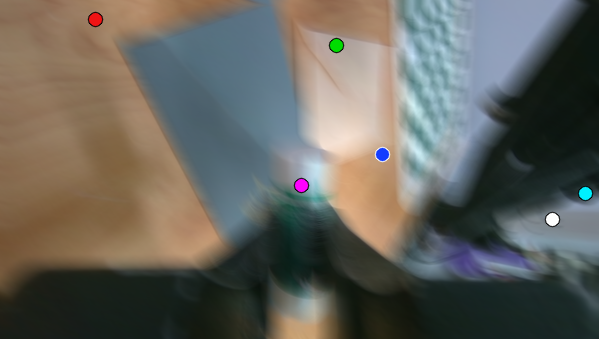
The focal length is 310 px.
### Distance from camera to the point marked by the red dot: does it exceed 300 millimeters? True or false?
false

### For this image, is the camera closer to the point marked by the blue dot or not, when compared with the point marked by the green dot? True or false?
false

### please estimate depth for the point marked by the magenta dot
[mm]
109

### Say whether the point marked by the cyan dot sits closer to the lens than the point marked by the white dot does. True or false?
true

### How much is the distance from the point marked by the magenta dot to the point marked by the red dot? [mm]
114

